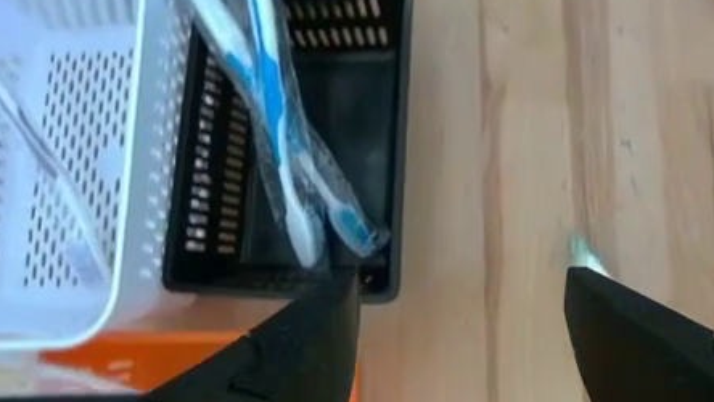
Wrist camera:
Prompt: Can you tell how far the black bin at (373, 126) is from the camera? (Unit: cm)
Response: 29.4 cm

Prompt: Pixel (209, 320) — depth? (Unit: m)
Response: 0.301 m

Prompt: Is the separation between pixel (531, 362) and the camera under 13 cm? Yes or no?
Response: no

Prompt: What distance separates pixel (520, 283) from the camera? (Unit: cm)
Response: 26.4 cm

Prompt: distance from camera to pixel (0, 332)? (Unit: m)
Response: 0.292 m

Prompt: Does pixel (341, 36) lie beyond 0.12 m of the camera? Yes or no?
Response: yes

